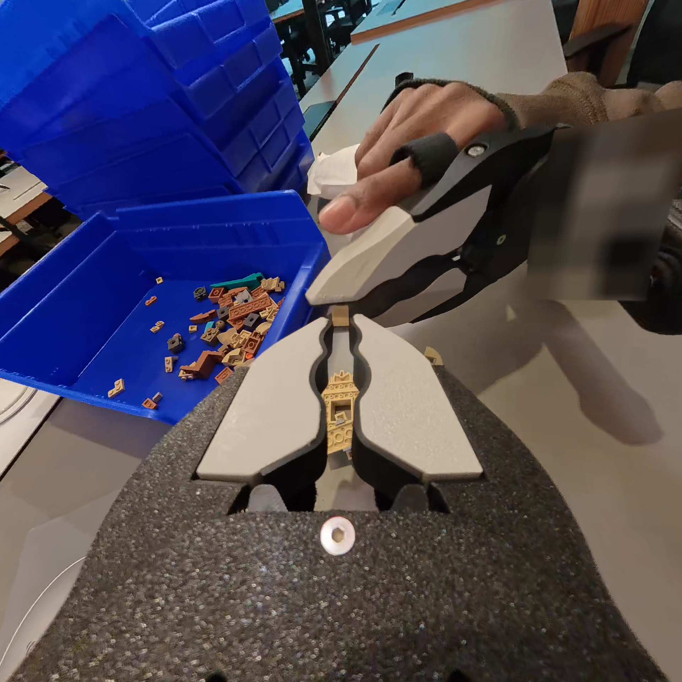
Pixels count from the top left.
Is the surface at column 465, row 361 nearer the camera than the surface at column 464, row 658, or is it the reverse?
Answer:
the surface at column 464, row 658
How far does the camera sit from the surface at column 426, row 205?
Answer:
0.116 meters
Depth to the surface at column 187, row 226, please.
Answer:
0.324 meters
Estimate how far from the lens the surface at column 476, row 179 is.
Answer:
0.116 meters
